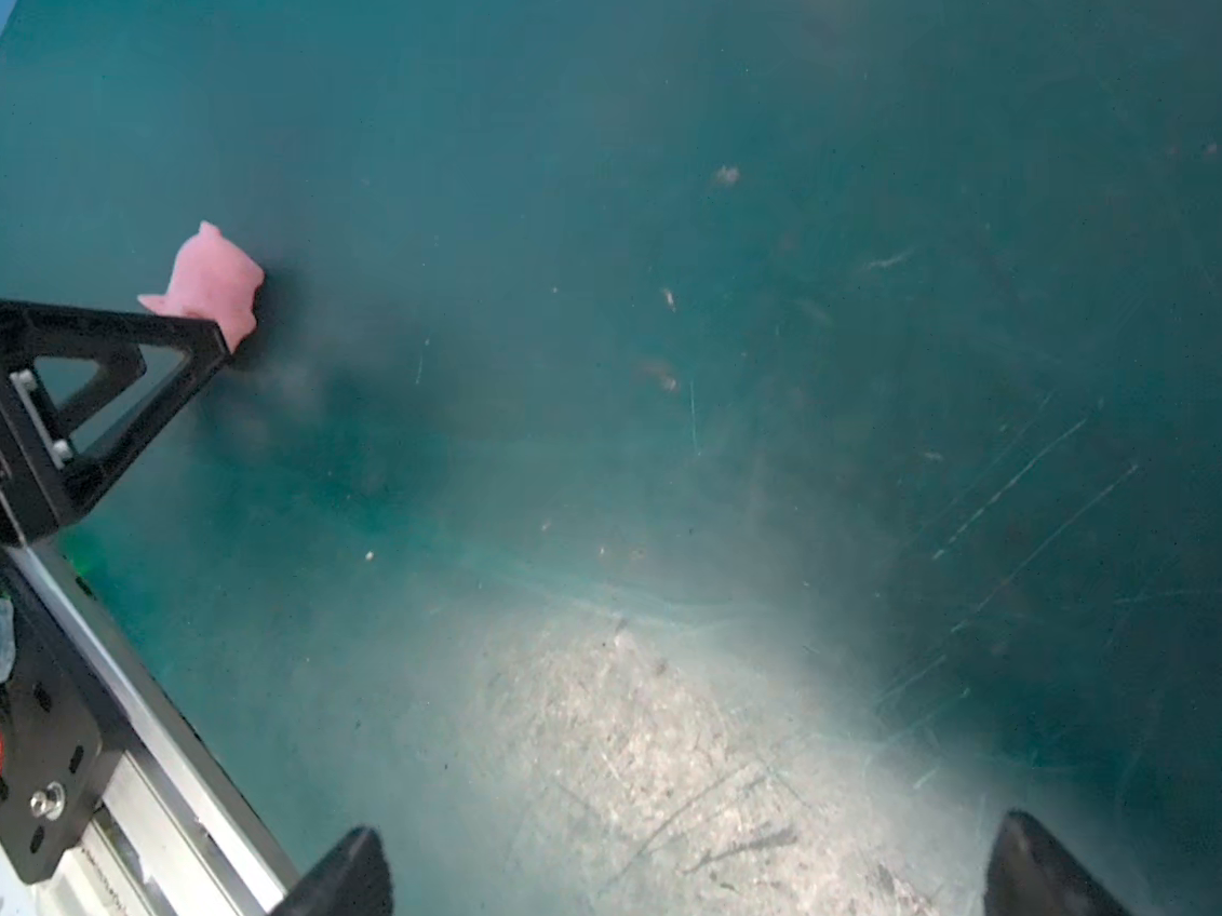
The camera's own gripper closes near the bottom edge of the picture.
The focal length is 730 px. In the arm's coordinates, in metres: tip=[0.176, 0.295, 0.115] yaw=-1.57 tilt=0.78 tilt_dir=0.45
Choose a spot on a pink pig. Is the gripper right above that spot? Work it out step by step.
Pink pig: at (213, 285)
Where the gripper would land: (818, 753)
Gap right in the image: about -0.220 m
Gap up in the image: about 0.152 m
Image right, in the arm's axes = (cos(yaw), sin(yaw)) = (cos(-1.57), sin(-1.57)) = (0.001, -1.000)
Image up, in the arm's axes = (-sin(yaw), cos(yaw)) = (1.000, 0.001)
Move = gap right * image right + gap up * image up = -0.220 * (0.001, -1.000) + 0.152 * (1.000, 0.001) = (0.152, 0.220) m
Target = tip + move = (0.176, 0.295) + (0.152, 0.220) = (0.328, 0.515) m
Length of the move = sqrt(0.152^2 + 0.220^2) = 0.267 m
Lined up (within 0.02 m)? 0.267 >= 0.02, so no
